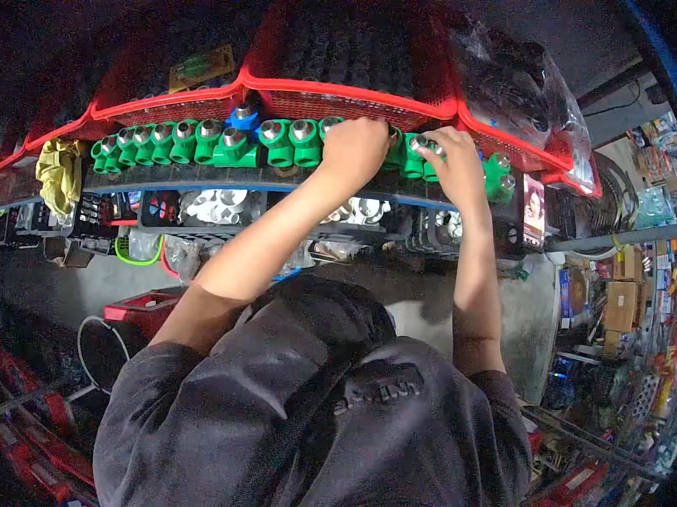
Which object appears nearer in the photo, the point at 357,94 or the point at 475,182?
the point at 357,94

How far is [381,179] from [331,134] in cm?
13.4

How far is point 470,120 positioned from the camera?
0.279 m

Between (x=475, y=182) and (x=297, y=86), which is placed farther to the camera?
(x=475, y=182)

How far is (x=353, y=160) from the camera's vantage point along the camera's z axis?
0.850 ft

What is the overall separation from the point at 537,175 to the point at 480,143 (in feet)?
0.628

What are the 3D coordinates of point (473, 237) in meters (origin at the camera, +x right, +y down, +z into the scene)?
(0.170, -0.021, 0.297)

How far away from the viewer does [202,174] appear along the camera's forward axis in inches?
13.49

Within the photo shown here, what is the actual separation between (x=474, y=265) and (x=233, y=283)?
29.7 centimetres

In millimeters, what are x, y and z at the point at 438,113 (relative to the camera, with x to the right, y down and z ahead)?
(129, -180, 281)

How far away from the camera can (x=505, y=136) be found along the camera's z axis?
0.924 feet

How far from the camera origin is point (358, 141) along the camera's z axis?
25.7 cm

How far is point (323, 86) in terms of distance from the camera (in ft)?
0.808

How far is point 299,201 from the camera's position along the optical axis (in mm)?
266

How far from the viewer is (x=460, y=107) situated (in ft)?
0.915

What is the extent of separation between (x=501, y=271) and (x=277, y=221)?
976 mm

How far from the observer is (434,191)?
1.268 ft

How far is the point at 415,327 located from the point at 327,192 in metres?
1.247

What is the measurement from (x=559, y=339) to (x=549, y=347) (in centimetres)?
15.1

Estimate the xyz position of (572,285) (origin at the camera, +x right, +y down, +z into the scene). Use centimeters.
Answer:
(186.2, 23.0, 141.9)
